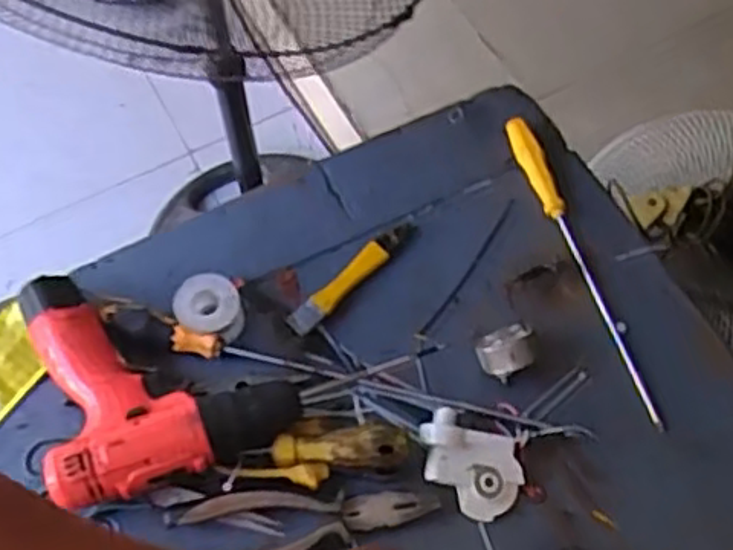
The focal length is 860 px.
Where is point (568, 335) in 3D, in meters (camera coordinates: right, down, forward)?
(0.168, 0.050, 0.721)

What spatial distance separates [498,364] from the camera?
0.67 metres

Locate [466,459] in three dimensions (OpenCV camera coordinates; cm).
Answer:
(7.5, 13.8, 64.8)

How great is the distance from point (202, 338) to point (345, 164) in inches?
8.78

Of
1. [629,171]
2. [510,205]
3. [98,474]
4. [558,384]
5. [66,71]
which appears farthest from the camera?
[66,71]

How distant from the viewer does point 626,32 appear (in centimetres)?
142.6

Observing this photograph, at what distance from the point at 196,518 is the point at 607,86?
106.0 cm

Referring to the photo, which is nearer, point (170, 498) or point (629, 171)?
point (170, 498)

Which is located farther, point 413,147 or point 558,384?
point 413,147

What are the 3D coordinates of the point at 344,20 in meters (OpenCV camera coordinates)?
(-0.022, -0.253, 0.859)

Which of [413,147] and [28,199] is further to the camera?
[28,199]

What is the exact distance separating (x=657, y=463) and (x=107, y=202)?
3.813 feet

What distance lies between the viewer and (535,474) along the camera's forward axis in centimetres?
66.7

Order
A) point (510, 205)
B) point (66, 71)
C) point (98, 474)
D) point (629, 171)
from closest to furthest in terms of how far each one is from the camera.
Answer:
point (98, 474) < point (510, 205) < point (629, 171) < point (66, 71)

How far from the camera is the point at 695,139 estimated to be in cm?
124.7

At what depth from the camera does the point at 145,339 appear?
70.3 cm

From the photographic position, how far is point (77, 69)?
1549 millimetres

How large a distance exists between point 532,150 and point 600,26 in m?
0.75

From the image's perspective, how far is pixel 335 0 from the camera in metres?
0.84

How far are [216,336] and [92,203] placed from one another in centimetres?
97.2

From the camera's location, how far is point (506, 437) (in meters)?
0.65

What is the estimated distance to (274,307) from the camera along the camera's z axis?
0.72 meters

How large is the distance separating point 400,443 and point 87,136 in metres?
1.17
